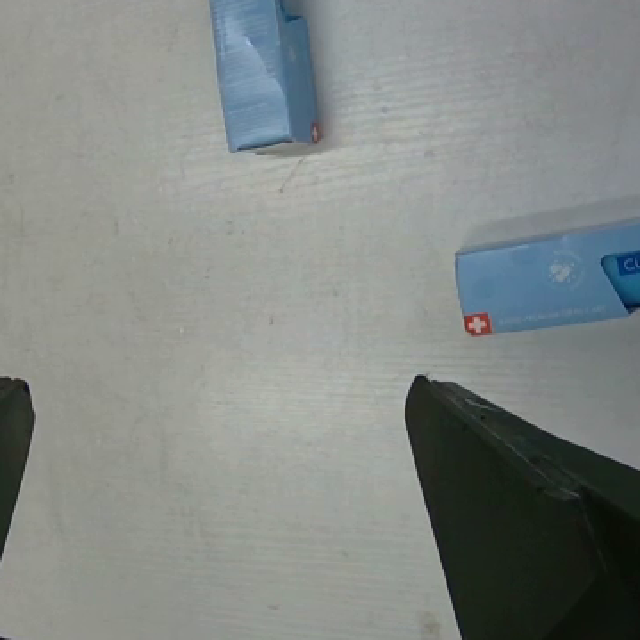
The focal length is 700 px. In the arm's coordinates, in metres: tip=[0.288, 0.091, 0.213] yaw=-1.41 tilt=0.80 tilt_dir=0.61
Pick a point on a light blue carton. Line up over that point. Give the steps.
Light blue carton: pixel (599, 273)
Spot straight below the gripper: (390, 264)
Gap right in the picture ≈ 0.089 m
Gap up in the picture ≈ 0.005 m
Picture right, in the arm's axes = (cos(yaw), sin(yaw)) = (cos(-1.41), sin(-1.41)) = (0.160, -0.987)
Picture up, in the arm's axes = (-sin(yaw), cos(yaw)) = (0.987, 0.160)
Move = gap right × picture right + gap up × picture up = 0.089 × (0.160, -0.987) + 0.005 × (0.987, 0.160) = (0.019, -0.087) m
Target = tip + move = (0.288, 0.091) + (0.019, -0.087) = (0.307, 0.004) m
Distance to move = √(0.019² + (-0.087)²) = 0.089 m
Lined up before the move (within 0.02 m)? 0.089 ≥ 0.02, so no
